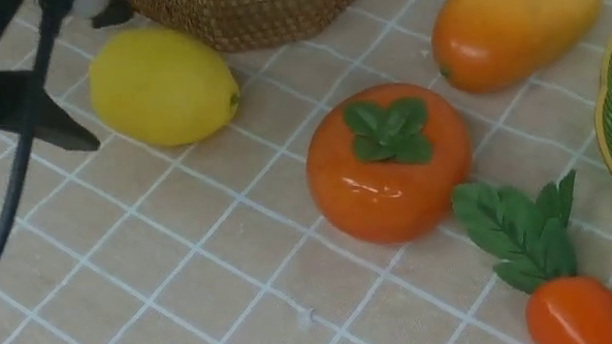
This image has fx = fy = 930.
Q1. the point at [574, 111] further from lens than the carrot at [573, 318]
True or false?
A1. True

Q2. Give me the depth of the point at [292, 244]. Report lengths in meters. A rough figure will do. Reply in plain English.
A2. The z-distance from the camera to the point at [292, 244] is 0.50 m.

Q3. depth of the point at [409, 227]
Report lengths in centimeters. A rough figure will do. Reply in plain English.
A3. The z-distance from the camera to the point at [409, 227] is 47 cm.

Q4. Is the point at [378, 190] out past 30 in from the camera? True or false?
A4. False

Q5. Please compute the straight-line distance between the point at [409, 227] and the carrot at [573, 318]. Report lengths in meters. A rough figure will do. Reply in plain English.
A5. From the point at [409, 227] to the carrot at [573, 318] it is 0.09 m.

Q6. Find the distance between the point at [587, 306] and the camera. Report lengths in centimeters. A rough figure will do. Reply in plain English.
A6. Relative to the camera, the point at [587, 306] sits at a depth of 42 cm.

